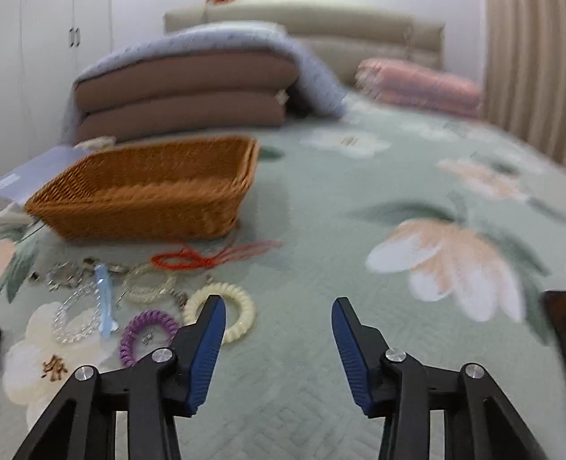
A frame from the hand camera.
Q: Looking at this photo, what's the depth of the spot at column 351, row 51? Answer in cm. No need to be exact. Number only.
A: 142
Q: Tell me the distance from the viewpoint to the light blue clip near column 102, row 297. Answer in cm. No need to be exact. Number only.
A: 20
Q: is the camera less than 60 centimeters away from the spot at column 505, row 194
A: yep
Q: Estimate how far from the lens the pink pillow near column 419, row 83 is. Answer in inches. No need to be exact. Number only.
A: 41
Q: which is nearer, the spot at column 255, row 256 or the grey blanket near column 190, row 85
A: spot at column 255, row 256
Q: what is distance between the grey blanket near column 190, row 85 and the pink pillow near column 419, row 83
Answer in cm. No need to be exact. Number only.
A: 103
